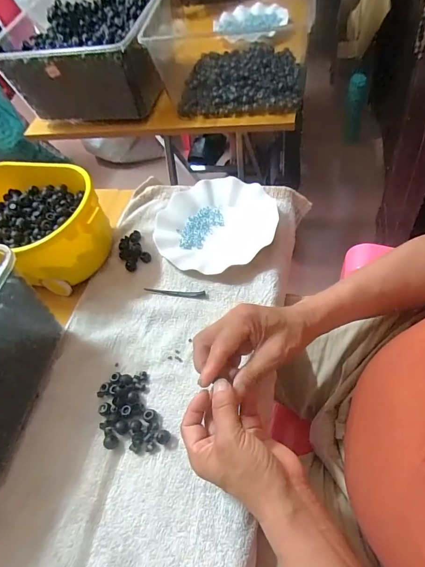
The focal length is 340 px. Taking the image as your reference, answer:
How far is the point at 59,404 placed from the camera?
16.55 inches

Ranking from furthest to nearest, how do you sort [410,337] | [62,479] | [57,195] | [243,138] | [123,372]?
[243,138], [57,195], [123,372], [62,479], [410,337]

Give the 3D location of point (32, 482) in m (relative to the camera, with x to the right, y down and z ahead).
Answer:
(-0.197, 0.222, 0.369)

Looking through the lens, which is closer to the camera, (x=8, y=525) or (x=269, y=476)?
(x=269, y=476)

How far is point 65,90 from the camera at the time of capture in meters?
0.782

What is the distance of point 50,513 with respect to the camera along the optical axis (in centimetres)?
34.9

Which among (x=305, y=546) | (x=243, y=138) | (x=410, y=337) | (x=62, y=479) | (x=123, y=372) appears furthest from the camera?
(x=243, y=138)

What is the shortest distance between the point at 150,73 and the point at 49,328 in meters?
0.520

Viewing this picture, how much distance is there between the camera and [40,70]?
0.747 meters

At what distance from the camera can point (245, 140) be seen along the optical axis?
0.804 m

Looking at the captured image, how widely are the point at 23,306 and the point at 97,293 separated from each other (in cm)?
11.9

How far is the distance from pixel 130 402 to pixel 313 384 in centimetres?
24.3

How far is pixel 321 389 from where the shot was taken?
44.1 centimetres

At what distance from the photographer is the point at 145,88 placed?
748mm

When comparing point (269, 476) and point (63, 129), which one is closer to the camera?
point (269, 476)

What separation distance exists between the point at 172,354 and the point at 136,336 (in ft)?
0.198

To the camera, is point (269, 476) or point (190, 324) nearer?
point (269, 476)

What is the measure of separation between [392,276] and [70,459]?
0.417 meters

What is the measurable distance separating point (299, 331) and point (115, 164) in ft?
4.890

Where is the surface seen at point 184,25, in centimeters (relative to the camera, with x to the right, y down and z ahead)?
(-6.0, -64.7, 100.8)

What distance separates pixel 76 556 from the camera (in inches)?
12.57

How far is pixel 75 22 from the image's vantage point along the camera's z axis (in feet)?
2.838

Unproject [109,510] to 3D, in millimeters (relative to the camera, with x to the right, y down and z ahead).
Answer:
(-108, 239, 339)
